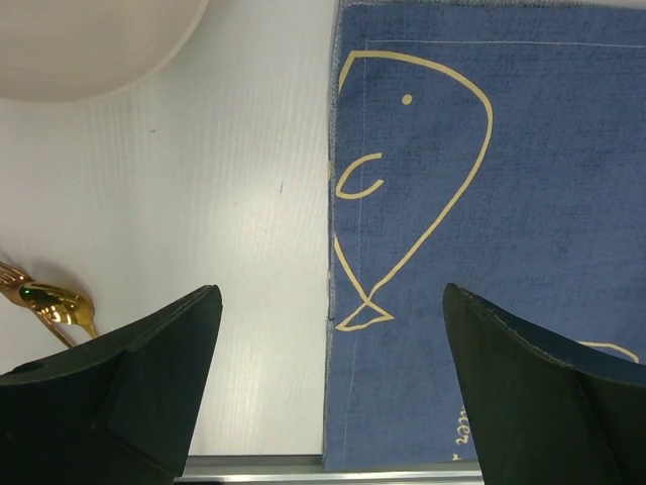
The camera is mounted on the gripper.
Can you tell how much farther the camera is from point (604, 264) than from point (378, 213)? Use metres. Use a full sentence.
Point (604, 264) is more remote from the camera than point (378, 213) by 0.045 meters.
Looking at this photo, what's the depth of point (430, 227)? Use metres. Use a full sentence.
Looking through the camera, point (430, 227) is about 0.291 meters away.
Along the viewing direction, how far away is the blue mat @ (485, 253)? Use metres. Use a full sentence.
Measured from the camera, the blue mat @ (485, 253) is 0.306 meters away.
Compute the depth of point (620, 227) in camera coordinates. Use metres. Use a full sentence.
The camera depth at point (620, 227) is 0.310 meters.
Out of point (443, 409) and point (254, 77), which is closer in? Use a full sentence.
Between point (443, 409) and point (254, 77), the lens is nearest to point (254, 77).
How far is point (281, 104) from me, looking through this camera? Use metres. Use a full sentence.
Along the camera's viewing axis, point (281, 104) is 0.240 meters out.
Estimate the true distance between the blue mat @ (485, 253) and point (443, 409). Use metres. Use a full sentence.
In the real scene, the blue mat @ (485, 253) and point (443, 409) are separated by 0.171 meters, point to point.
